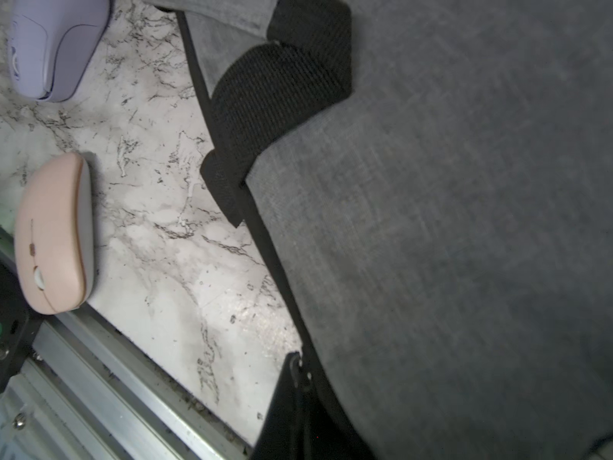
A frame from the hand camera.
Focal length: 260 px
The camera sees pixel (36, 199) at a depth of 18 cm.
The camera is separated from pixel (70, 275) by 17 cm.
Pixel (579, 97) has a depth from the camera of 7 cm.
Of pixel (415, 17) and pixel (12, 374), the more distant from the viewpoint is pixel (12, 374).
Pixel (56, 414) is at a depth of 19 cm.
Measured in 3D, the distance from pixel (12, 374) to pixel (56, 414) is 5 cm.
